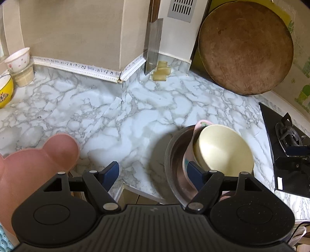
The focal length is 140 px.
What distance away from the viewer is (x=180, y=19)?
1.238 ft

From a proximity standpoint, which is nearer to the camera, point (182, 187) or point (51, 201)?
point (51, 201)

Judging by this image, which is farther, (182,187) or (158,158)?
(158,158)

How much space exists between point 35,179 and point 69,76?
1.039 ft

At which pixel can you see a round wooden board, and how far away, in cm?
(246, 46), 35.5 cm

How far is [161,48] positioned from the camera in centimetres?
47.8

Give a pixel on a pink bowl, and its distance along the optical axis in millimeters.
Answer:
[200, 124], 269 millimeters

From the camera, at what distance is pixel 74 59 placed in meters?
0.337

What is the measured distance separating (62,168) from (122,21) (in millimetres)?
302

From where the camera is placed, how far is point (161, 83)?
1.496ft

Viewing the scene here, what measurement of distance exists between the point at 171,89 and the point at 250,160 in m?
0.315

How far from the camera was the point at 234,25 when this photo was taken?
0.317 m

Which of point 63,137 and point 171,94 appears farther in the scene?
point 171,94

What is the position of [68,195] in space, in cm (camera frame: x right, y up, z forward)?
(-4.5, -3.5, 6.2)

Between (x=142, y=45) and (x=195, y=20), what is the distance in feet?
0.663

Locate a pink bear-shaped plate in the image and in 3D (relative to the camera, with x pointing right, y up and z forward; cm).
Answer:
(39, 160), at (-19.8, -5.4, 18.9)

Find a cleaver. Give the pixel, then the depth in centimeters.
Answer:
(153, 46), 42.2 centimeters

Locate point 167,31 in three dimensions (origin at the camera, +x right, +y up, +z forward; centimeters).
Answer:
(4.7, 34.2, 42.2)

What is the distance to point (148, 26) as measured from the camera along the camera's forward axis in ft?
1.134

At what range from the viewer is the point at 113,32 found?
0.253 meters

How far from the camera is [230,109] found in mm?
440

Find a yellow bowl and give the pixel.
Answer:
(4,91)

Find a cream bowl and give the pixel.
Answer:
(222,147)
